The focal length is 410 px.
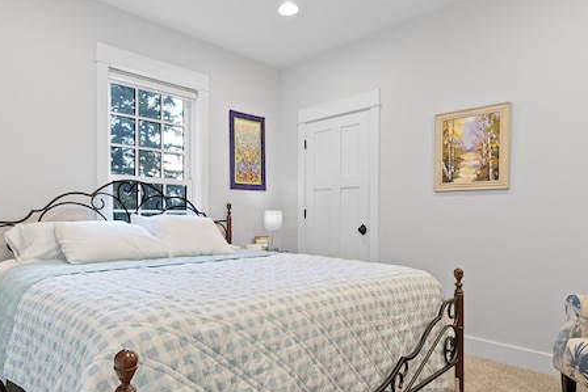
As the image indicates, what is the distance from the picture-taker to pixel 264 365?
4.46 ft

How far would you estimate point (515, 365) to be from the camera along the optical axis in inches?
123

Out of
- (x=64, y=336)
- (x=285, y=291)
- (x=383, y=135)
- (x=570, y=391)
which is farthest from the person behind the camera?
(x=383, y=135)

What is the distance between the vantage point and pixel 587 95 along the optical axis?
9.63 feet

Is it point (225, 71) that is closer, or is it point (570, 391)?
point (570, 391)

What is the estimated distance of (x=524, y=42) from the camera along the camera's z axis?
127 inches

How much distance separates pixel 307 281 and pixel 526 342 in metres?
2.14

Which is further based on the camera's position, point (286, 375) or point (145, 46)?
point (145, 46)

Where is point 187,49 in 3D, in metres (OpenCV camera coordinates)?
(-1.04, -1.41, 3.88)

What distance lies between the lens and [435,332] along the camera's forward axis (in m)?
2.29

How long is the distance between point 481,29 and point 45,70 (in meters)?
3.38

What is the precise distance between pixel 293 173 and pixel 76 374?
12.2ft

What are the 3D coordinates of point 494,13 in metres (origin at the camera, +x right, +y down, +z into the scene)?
(1.52, -1.40, 3.36)

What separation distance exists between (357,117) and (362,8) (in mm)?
993

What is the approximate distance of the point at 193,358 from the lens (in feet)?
3.86

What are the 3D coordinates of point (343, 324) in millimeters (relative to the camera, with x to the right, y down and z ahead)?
(200, 537, 1697)

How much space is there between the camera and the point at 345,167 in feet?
13.8

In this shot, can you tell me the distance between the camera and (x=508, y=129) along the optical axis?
3231 mm

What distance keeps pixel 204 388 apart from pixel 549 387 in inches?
97.8

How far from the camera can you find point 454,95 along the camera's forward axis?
11.6ft

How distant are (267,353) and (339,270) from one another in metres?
0.92

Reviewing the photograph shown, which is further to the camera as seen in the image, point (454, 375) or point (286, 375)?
point (454, 375)

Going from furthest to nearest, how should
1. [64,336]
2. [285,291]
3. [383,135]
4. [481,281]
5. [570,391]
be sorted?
[383,135]
[481,281]
[570,391]
[285,291]
[64,336]
